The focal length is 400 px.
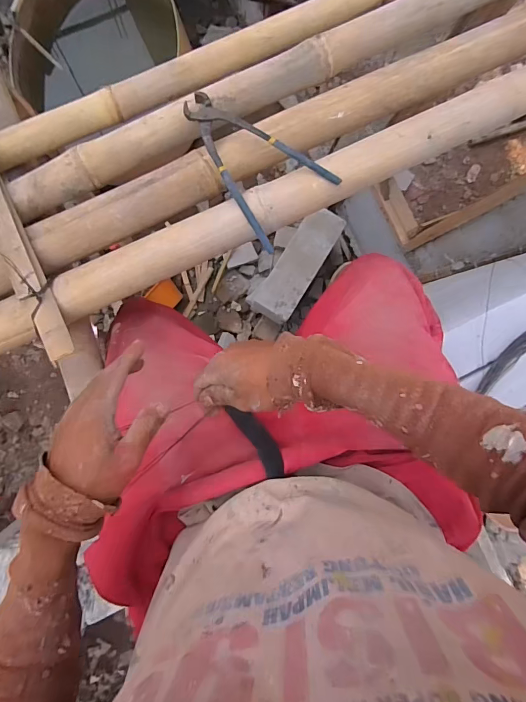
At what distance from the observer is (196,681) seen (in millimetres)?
232

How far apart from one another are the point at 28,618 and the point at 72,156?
1.630 feet

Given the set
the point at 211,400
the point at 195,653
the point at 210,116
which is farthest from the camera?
the point at 210,116

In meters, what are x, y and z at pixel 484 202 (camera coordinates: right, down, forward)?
(0.725, -0.492, 1.309)

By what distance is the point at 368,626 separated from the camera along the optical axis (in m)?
0.229

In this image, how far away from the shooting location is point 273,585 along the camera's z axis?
0.986 feet

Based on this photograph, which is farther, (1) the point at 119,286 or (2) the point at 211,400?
(1) the point at 119,286

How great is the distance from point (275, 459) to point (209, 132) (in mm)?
408

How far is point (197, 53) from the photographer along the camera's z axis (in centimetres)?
52.4

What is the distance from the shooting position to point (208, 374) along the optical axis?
39.2 centimetres

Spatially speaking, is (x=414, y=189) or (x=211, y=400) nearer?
(x=211, y=400)

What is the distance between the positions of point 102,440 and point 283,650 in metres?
0.183

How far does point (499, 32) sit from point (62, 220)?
2.168ft

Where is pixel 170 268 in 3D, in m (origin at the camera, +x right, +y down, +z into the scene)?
(-0.121, -0.108, 0.505)

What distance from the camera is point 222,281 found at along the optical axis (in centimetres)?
262.5

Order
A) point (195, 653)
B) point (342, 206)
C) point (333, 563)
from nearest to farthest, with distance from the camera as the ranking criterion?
point (195, 653) → point (333, 563) → point (342, 206)

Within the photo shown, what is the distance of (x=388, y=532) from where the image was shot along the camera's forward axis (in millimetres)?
315

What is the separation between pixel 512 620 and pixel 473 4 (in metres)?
0.707

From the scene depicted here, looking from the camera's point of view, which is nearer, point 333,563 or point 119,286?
point 333,563

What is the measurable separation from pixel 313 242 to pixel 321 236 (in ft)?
0.165

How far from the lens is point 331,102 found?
517 mm

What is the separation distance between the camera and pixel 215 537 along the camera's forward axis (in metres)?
0.411

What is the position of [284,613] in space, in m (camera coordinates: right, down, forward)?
(0.013, 0.168, 0.269)
